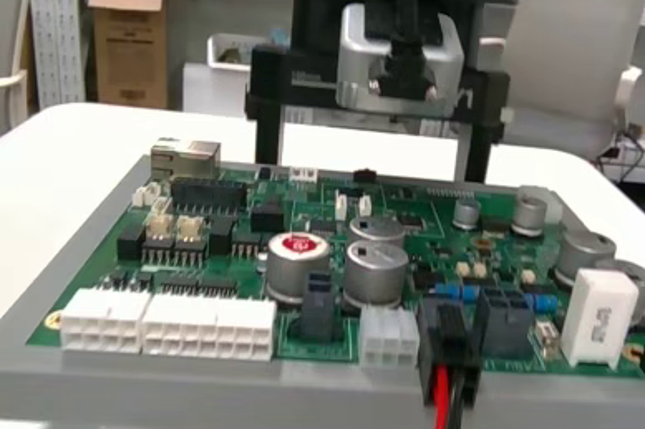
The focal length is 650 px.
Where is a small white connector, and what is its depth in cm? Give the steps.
Position in the image: (382, 337)
Opposite edges: (358, 337), (418, 337)
Apparent size = 418 - 358 = 60 px
Physical size ≈ 1.5 cm
Distance from the camera = focal length * physical size / apparent size = 650 * 1.5 / 60 = 16.2 cm
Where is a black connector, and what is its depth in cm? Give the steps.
Position in the image: (443, 330)
Opposite edges: (420, 351), (478, 351)
Apparent size = 478 - 420 = 58 px
Physical size ≈ 1.5 cm
Distance from the camera = focal length * physical size / apparent size = 650 * 1.5 / 58 = 16.8 cm
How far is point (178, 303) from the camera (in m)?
0.17
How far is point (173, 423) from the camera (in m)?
0.16
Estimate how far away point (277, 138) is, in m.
0.30
